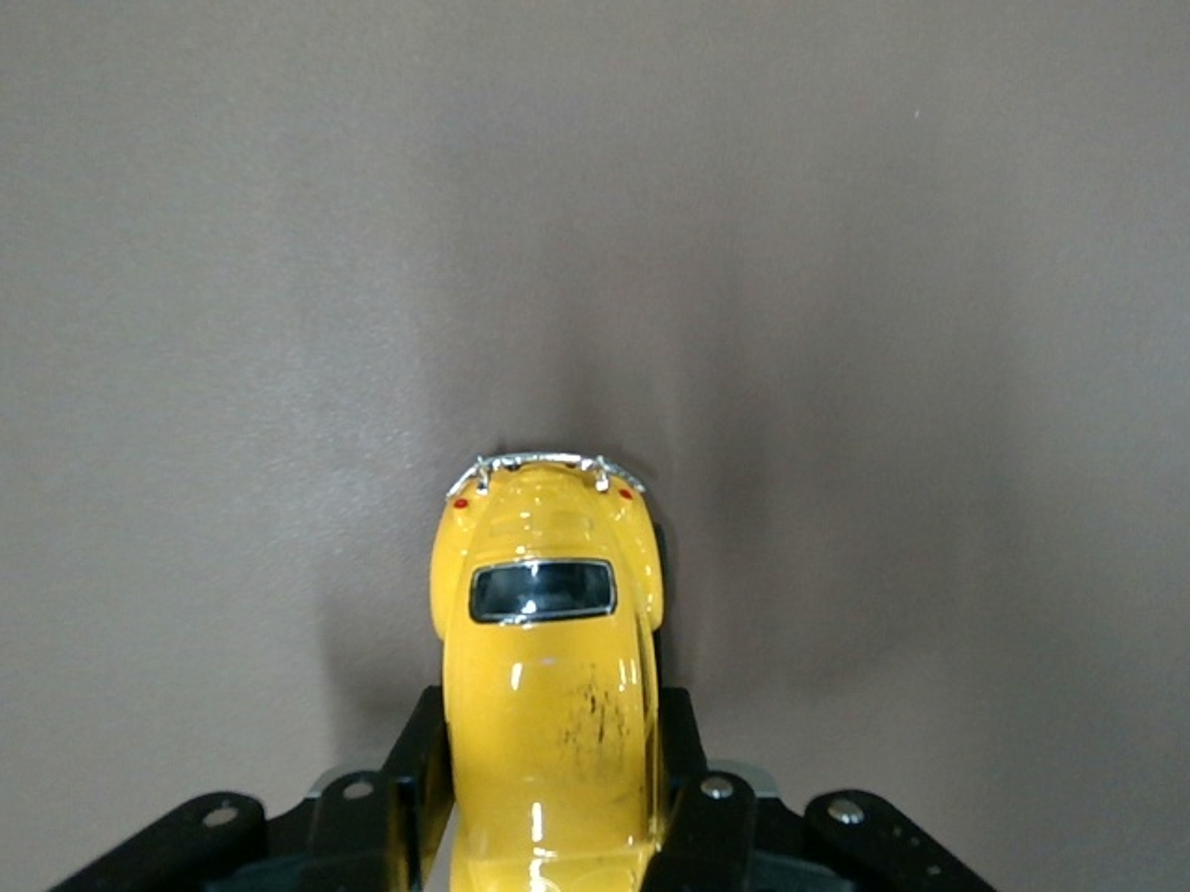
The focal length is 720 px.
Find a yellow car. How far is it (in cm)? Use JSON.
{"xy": [547, 603], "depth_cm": 12.8}
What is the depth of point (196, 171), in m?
0.146
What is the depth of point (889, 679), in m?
0.165
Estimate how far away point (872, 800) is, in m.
0.109
